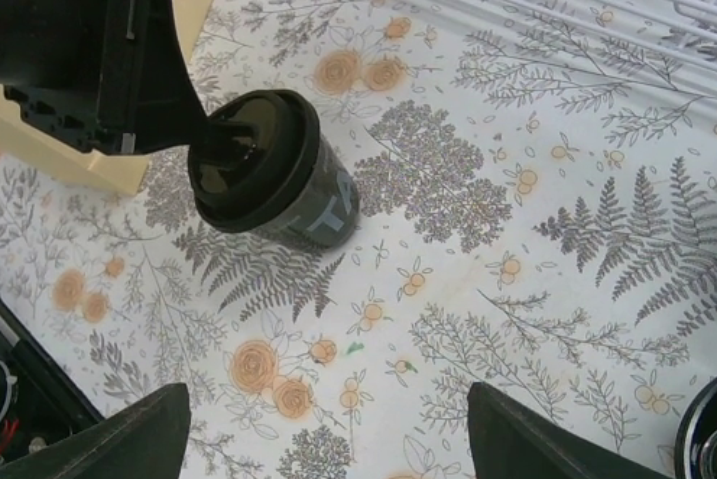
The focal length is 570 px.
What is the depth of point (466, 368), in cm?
35.5
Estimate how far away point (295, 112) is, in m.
0.319
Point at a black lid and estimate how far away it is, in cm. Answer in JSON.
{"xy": [252, 167], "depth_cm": 32.1}
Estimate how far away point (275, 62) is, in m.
0.473
